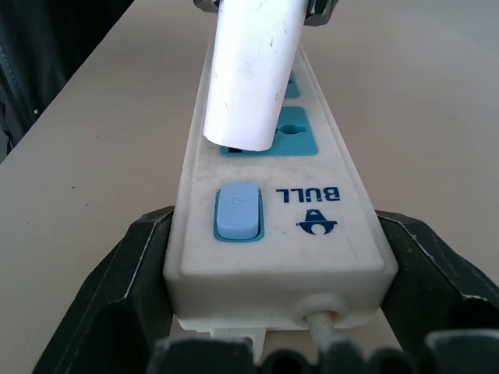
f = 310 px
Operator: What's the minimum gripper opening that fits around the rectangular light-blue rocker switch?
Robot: 0.4 in
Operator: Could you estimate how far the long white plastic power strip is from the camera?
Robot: 3.0 in
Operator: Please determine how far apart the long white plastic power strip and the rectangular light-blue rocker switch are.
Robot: 0.4 in
